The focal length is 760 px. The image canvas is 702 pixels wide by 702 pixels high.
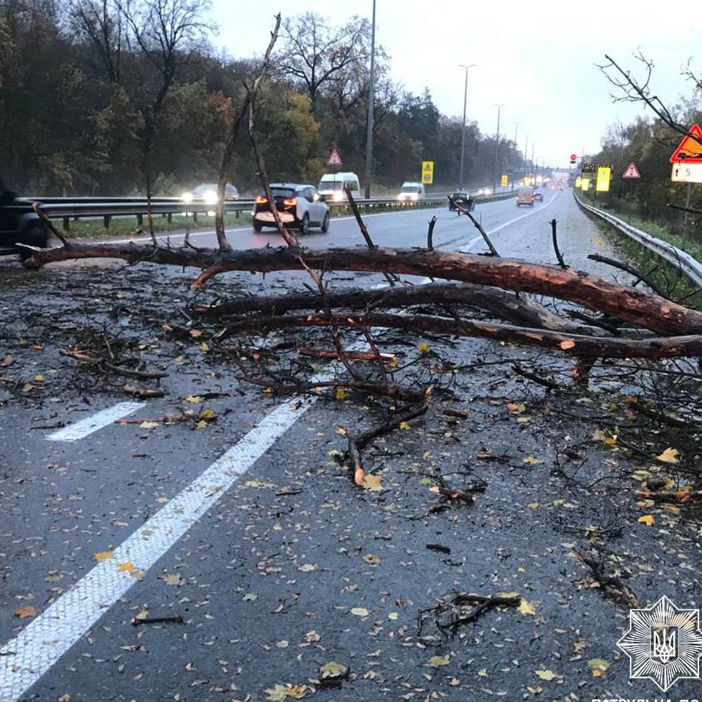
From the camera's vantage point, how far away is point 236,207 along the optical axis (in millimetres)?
30796

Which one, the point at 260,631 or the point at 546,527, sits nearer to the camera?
the point at 260,631

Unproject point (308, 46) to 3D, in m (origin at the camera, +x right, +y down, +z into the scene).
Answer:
(-3.87, -27.86, 70.44)

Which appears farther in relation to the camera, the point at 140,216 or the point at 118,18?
the point at 118,18

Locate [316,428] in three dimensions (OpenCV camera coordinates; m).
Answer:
(-0.24, 0.53, 5.18)

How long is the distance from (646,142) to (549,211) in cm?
1667

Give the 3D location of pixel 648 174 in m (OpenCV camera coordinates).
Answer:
(15.71, -9.34, 40.59)

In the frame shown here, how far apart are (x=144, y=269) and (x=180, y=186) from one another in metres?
41.4

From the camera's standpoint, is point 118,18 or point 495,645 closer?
point 495,645

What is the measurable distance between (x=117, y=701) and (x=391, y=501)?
1.87m

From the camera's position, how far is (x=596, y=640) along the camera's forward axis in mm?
2787

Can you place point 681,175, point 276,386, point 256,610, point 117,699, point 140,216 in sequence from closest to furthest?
1. point 117,699
2. point 256,610
3. point 276,386
4. point 681,175
5. point 140,216

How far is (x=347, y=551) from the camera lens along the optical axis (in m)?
3.43

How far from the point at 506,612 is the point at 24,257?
38.6 ft

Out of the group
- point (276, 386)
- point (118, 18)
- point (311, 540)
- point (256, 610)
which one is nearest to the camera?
point (256, 610)

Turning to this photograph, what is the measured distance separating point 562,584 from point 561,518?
675mm

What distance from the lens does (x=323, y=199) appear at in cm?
3193

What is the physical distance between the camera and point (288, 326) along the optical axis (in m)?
7.30

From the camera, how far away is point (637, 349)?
15.6ft

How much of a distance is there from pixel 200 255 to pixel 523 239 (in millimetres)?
17983

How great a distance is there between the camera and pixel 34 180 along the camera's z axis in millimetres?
44438

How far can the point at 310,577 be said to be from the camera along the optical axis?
10.5ft

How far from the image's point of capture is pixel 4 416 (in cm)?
526
